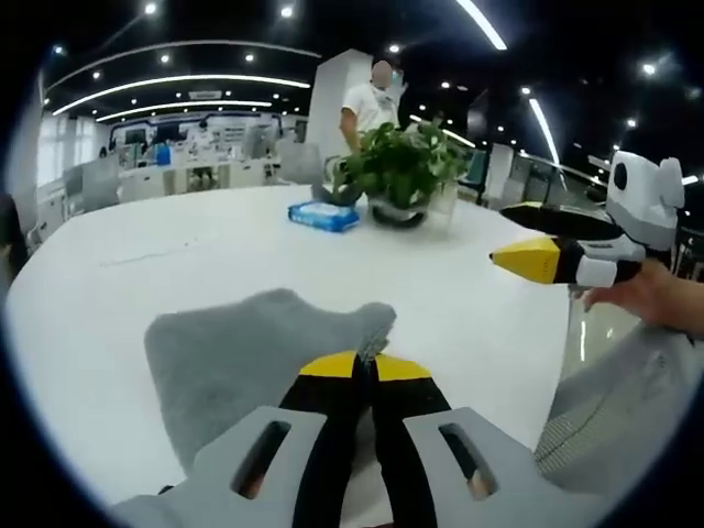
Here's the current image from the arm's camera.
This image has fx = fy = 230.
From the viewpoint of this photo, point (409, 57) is 2.756 m away.
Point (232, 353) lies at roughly 0.164 m from the camera.
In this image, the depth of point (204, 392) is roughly 0.127 m.
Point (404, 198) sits 0.561 m from the camera.
